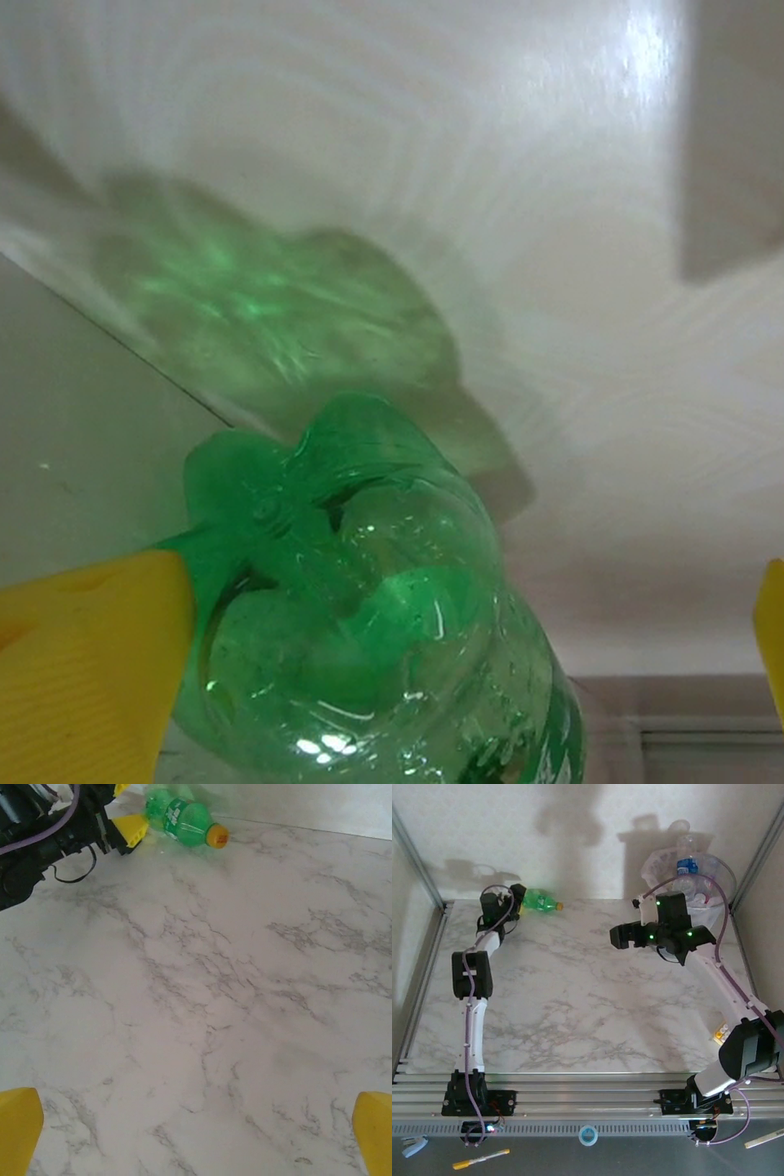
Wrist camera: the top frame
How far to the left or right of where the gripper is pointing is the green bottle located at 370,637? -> Left by 1.6 centimeters.
